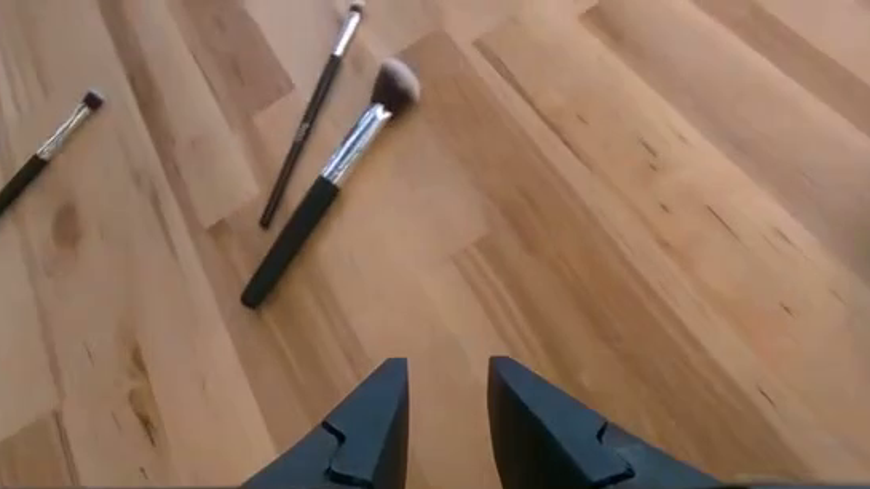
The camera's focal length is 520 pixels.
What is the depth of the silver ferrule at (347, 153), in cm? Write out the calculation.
Actual size ≈ 4.6 cm
Opposite edges: (328, 180), (382, 107)
Size in pixels = √((382 − 328)² + (180 − 107)²) = 91 px
Distance = focal length × actual size / size in pixels = 520 × 4.6 / 91 = 26.3 cm
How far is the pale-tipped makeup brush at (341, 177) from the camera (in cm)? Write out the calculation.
Actual size ≈ 12.5 cm
Opposite edges: (274, 287), (408, 69)
Size in pixels = √((408 − 274)² + (287 − 69)²) = 256 px
Distance = focal length × actual size / size in pixels = 520 × 12.5 / 256 = 25.4 cm
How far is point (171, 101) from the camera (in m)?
0.303
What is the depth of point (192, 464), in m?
0.220
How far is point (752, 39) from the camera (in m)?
0.224
